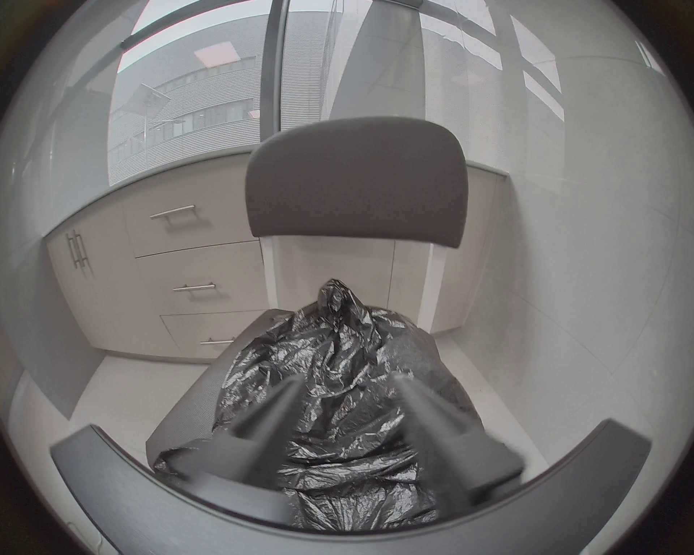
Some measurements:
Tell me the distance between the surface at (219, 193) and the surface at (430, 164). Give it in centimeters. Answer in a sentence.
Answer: A straight line from the surface at (219, 193) to the surface at (430, 164) would be 46.2 centimeters long.
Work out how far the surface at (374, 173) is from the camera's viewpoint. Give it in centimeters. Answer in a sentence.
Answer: The z-distance from the camera to the surface at (374, 173) is 25.7 centimeters.
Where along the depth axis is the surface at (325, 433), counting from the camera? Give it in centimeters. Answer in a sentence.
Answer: Seen from the camera, the surface at (325, 433) lies at a depth of 15.0 centimeters.
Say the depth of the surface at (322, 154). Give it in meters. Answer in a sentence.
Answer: From the viewpoint of this photo, the surface at (322, 154) is 0.262 meters away.
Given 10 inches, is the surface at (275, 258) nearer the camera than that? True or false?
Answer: false
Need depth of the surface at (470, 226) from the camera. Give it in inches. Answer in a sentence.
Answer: The camera is separated from the surface at (470, 226) by 21.8 inches.
